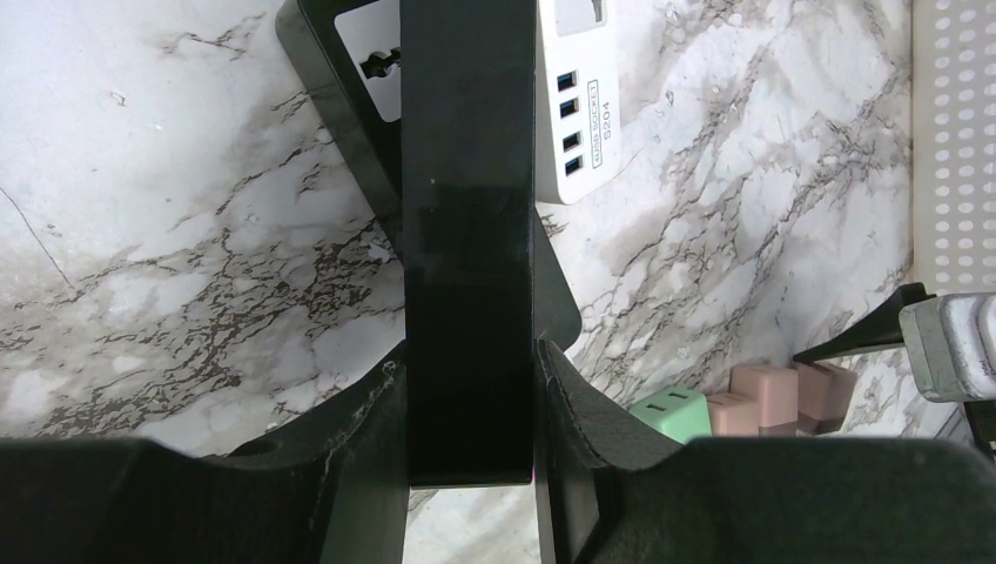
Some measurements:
Q1. Which of the marble near (202, 296) or the power strip near (579, 143) does not have the other one to its left, from the camera's view?
A1. The marble.

Q2. Which sideways error, right or left from the camera's view, does the gripper have when the teal plug near (672, 410) is the reference?
A2. Left.

Q3. In image terms, which way, left or right, should the gripper shift to go from the marble near (202, 296) over to the teal plug near (672, 410)?
A3. Right.

Q4. Rejecting the object shown lower in the frame, which of the teal plug near (672, 410) or the marble near (202, 296) would be chosen?
A4. The marble.

